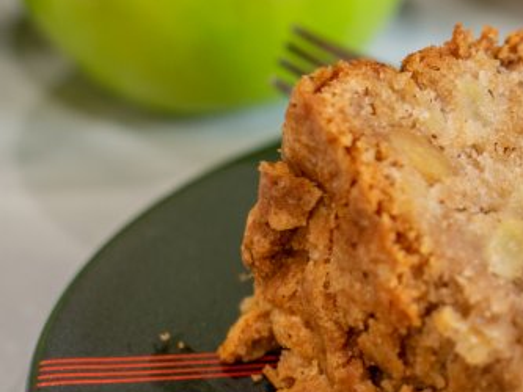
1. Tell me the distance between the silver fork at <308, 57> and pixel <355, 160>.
76 mm
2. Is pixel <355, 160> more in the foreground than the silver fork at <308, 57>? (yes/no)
yes
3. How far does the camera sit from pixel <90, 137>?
442 mm
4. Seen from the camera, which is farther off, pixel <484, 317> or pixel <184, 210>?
pixel <184, 210>
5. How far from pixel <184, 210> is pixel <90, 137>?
87 mm
